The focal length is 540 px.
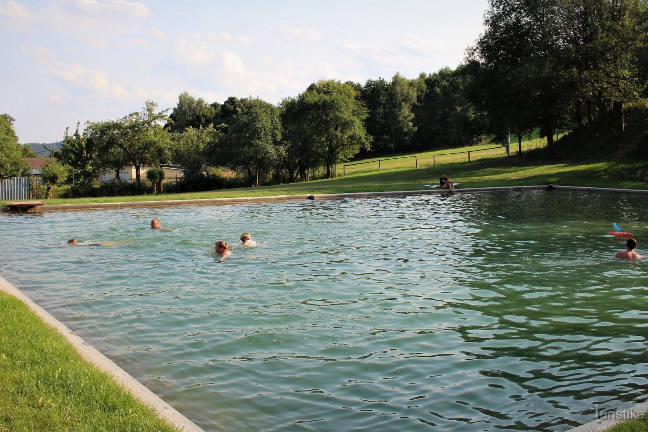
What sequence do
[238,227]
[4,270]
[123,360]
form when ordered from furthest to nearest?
[238,227] → [4,270] → [123,360]

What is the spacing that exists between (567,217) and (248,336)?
44.5ft

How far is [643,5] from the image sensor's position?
3144cm

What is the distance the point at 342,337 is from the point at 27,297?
5.28 metres

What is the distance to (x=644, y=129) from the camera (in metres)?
31.6

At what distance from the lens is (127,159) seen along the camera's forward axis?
46.7m

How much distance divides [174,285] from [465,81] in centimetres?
6585

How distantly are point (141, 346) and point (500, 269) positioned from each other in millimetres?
7233

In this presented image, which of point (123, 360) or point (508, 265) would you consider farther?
point (508, 265)

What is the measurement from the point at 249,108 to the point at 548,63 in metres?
25.5

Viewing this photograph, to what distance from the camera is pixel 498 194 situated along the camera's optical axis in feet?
85.9

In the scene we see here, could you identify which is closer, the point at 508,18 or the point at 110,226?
the point at 110,226

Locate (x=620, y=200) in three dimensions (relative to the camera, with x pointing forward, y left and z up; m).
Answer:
(21.75, -11.65, 0.64)

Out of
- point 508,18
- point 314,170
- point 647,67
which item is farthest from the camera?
point 314,170

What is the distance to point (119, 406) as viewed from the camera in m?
4.50

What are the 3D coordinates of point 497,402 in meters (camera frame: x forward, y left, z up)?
(5.54, -1.71, -1.84)

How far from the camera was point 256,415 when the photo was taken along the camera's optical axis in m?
5.35

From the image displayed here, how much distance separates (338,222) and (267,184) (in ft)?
108

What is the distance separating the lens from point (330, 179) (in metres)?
45.2

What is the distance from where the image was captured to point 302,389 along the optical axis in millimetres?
5939

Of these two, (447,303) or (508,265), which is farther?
(508,265)

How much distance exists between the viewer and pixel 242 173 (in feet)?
169

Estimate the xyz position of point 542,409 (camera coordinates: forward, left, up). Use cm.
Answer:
(534, -207, -183)
